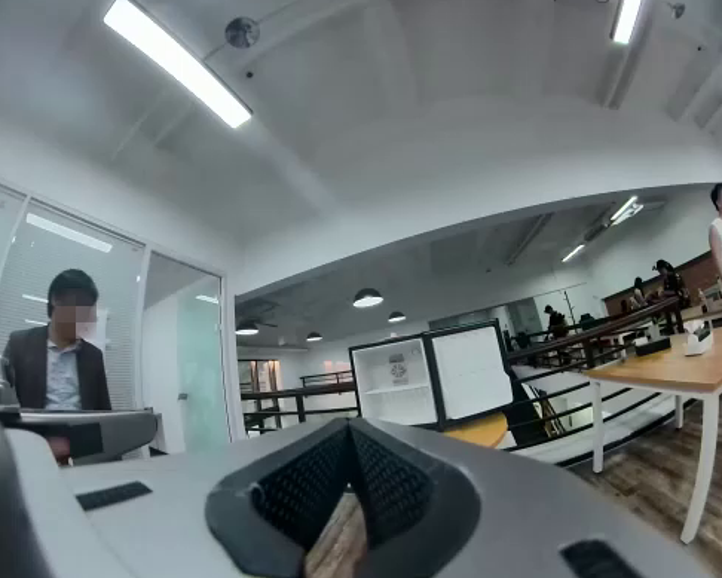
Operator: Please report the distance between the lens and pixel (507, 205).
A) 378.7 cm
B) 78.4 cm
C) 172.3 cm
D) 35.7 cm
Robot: C)
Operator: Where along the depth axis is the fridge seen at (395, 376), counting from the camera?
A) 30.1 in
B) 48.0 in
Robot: B)
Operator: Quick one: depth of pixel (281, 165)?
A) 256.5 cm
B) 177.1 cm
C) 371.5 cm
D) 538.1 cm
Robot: A)
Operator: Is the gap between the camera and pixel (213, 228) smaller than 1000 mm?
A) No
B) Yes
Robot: A)
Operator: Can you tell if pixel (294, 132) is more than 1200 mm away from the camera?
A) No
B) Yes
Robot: B)
